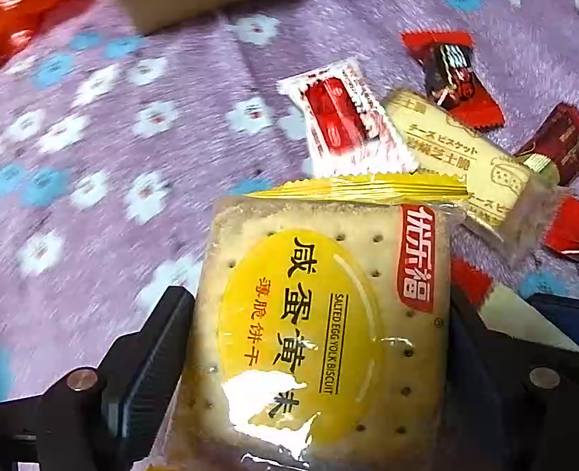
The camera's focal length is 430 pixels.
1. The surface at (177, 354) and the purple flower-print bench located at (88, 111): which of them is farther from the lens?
The more distant is the purple flower-print bench located at (88, 111).
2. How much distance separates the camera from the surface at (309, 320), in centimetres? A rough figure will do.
It's 10 centimetres away.
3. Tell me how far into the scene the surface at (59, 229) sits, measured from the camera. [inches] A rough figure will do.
Around 6 inches.
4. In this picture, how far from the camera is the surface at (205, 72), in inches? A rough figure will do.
The depth is 8 inches.
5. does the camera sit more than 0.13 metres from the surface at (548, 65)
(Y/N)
Y
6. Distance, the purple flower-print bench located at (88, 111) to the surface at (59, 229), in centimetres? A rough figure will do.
The distance is about 6 centimetres.
